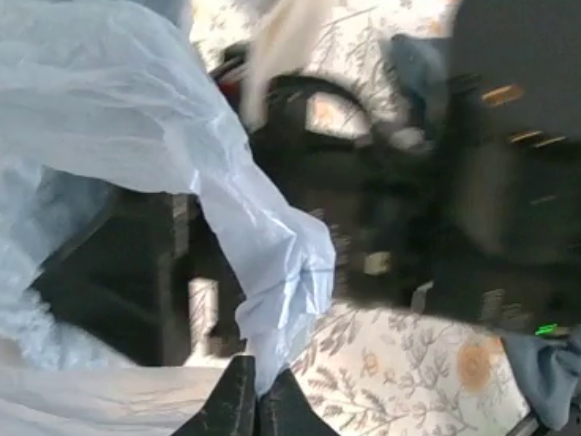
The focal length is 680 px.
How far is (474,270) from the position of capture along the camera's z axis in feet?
0.660

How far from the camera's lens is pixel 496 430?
1.659 ft

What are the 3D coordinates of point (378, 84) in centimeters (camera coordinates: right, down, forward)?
(6.0, -9.1, 48.1)

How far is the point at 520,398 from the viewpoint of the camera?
530 millimetres

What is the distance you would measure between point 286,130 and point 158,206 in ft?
0.147

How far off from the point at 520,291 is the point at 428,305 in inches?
1.12

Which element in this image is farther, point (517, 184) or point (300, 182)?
point (300, 182)

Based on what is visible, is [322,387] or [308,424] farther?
[322,387]

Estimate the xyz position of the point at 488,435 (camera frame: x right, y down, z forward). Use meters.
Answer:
(0.148, 0.163, 0.499)

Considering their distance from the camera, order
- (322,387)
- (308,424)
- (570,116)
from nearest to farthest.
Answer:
(308,424), (570,116), (322,387)

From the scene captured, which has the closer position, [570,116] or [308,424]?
[308,424]

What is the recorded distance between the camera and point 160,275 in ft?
0.690

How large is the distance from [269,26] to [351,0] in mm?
290

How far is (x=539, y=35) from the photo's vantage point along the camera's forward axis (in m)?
0.148

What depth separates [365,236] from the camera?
20.9 cm

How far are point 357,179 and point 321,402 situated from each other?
232 millimetres

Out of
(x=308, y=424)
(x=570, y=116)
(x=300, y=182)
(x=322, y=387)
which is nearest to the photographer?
(x=308, y=424)

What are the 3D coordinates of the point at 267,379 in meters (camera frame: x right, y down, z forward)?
(-0.004, 0.030, 0.123)

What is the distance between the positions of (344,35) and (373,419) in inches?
10.02

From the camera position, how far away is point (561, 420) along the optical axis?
53.0 cm

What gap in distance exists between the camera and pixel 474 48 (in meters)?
0.148

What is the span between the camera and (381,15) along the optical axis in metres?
0.495

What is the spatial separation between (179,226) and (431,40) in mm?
346
